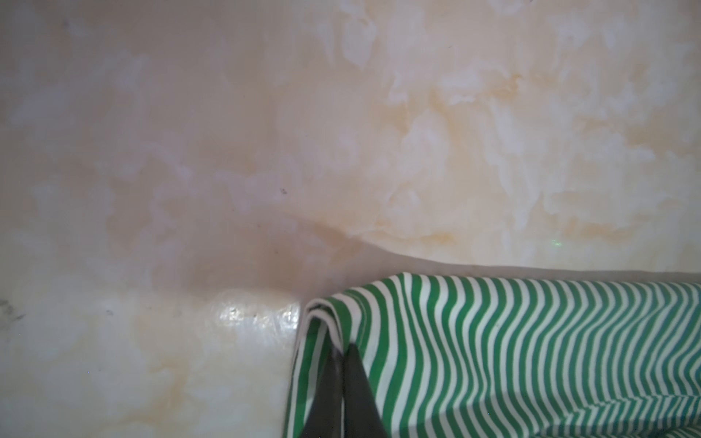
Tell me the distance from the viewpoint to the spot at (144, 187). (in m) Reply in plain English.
The spot at (144, 187) sits 0.100 metres from the camera.
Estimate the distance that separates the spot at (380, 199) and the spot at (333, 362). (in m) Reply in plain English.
The segment joining the spot at (380, 199) and the spot at (333, 362) has a length of 0.067 metres.
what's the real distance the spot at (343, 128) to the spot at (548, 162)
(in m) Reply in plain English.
The distance separating the spot at (343, 128) and the spot at (548, 162) is roughly 0.110 metres.
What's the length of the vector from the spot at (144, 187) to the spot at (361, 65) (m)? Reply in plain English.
The vector from the spot at (144, 187) to the spot at (361, 65) has a length of 0.101 metres.
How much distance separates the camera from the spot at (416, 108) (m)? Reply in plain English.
The range from the camera to the spot at (416, 108) is 0.111 metres.
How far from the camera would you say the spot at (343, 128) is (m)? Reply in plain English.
From the lens, the spot at (343, 128) is about 0.108 metres away.
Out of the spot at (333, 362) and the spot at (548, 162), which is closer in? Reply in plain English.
Between the spot at (548, 162) and the spot at (333, 362), the nearer to the camera turns out to be the spot at (333, 362).
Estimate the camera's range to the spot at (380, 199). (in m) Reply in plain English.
In this image, the depth of the spot at (380, 199) is roughly 0.117 metres.
